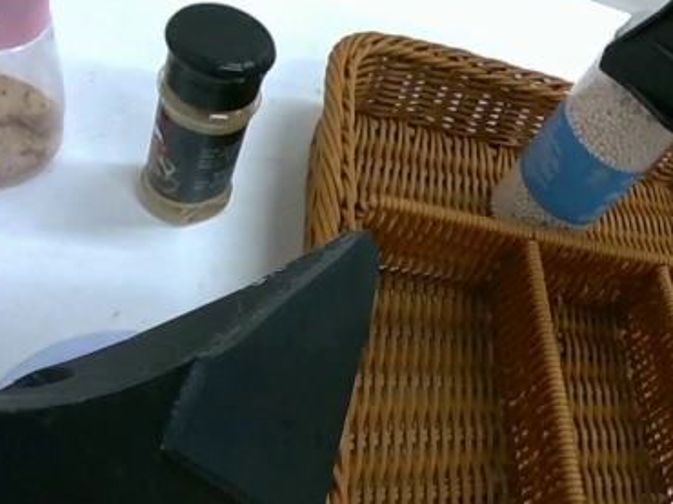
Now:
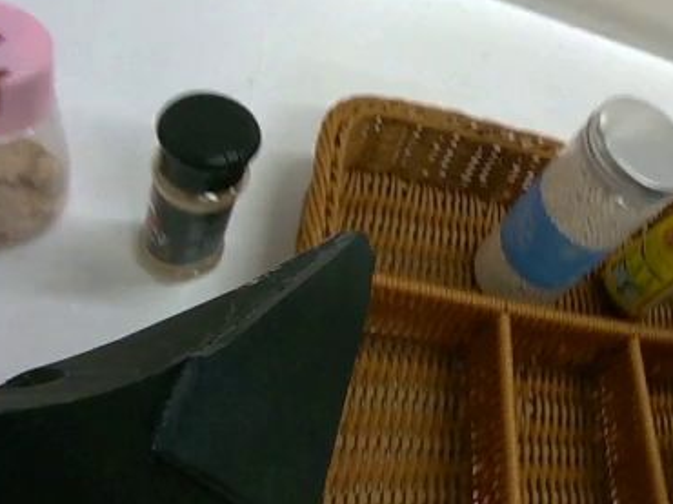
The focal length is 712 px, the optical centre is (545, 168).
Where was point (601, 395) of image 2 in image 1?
[629, 332]
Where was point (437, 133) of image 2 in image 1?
[444, 73]
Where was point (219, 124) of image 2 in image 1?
[231, 30]
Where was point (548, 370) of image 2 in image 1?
[574, 309]
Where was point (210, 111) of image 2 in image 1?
[219, 17]
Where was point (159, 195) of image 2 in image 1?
[166, 116]
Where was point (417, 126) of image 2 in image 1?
[423, 65]
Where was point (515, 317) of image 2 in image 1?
[544, 245]
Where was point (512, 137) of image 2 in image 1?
[519, 77]
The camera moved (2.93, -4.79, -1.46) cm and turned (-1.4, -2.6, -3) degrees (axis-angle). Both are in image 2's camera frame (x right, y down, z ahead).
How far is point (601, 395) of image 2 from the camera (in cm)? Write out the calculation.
Same point in image 1: (629, 332)
Lens distortion: small
With the camera's turn undone = (629, 332) rotated by (1.4, 2.6, 3) degrees = (653, 320)
Parallax in y = 320 - 395 = -75 px
Pixels from centre = 320 - 168 = 152 px
Depth = (focal length · move down - pixels from centre · move ahead) / parallax = (712 · (-4.79) - 152 · (-1.46)) / (-75) = (-3410.48 - (-221.92)) / (-75) = -3188.56 / (-75) = 42.5 cm
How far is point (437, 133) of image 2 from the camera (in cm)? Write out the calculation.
Same point in image 1: (444, 73)
Lens distortion: small
With the camera's turn undone = (444, 73) rotated by (1.4, 2.6, 3) degrees = (482, 51)
Parallax in y = 51 - 133 = -82 px
Pixels from centre = 51 - 168 = -117 px
Depth = (focal length · move down - pixels from centre · move ahead) / parallax = (712 · (-4.79) - (-117) · (-1.46)) / (-82) = (-3410.48 - 170.82) / (-82) = -3581.3 / (-82) = 43.7 cm
